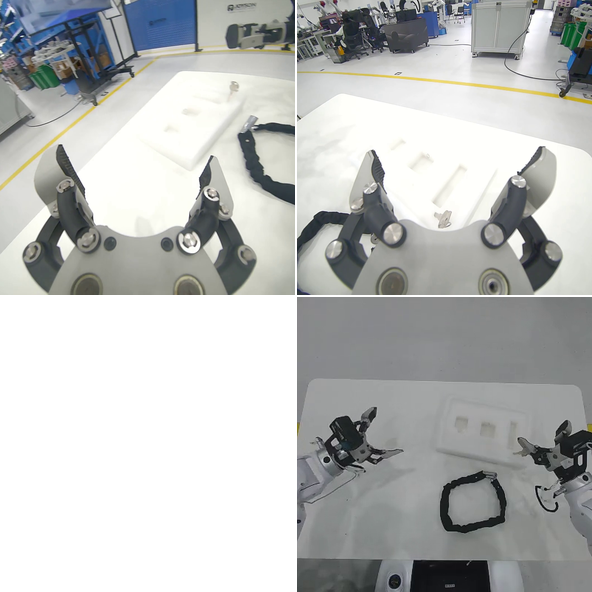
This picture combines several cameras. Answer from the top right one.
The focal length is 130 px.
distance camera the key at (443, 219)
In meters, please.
approximately 0.19 metres
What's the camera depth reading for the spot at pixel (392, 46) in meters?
approximately 3.40 metres
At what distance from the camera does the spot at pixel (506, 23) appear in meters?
approximately 2.07 metres
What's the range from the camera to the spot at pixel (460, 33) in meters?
approximately 4.29 metres
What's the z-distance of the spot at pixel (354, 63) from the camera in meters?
approximately 3.44 metres
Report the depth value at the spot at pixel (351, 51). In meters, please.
approximately 3.67 metres
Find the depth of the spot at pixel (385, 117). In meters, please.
approximately 0.48 metres
